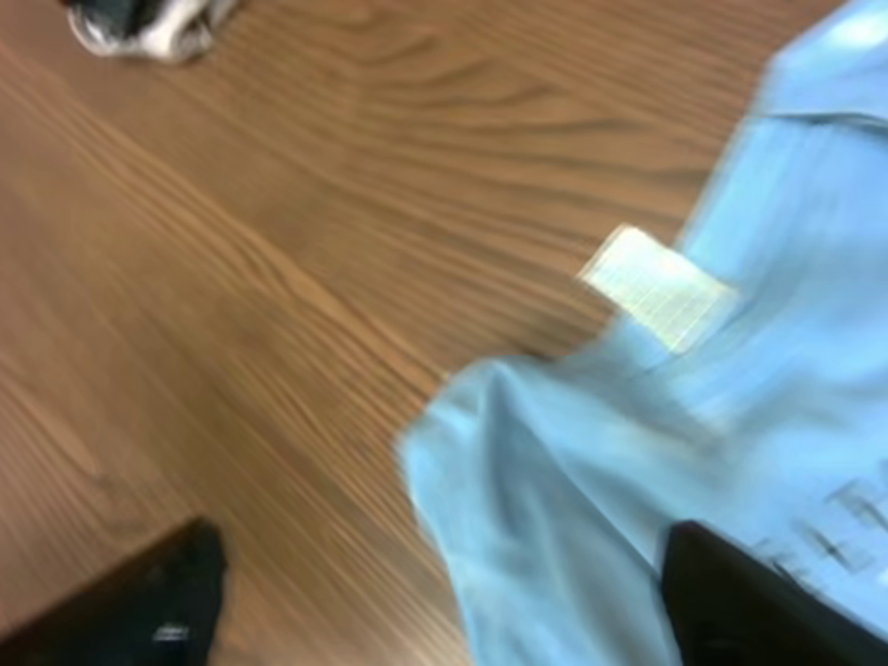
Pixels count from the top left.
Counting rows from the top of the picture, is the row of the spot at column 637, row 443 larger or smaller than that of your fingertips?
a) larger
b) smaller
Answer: b)
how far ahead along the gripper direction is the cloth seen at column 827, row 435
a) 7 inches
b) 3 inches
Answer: b)
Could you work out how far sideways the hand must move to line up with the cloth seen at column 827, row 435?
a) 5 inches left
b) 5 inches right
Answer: b)
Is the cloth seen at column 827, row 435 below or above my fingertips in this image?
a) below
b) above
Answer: b)
